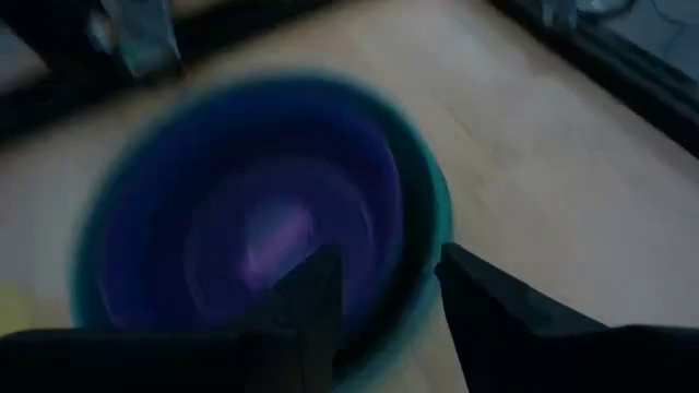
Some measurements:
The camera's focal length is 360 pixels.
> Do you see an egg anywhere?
no
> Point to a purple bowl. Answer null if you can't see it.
column 274, row 230
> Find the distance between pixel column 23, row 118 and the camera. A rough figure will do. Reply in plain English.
The depth is 337 millimetres.
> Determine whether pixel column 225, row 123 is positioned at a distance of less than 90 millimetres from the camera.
no
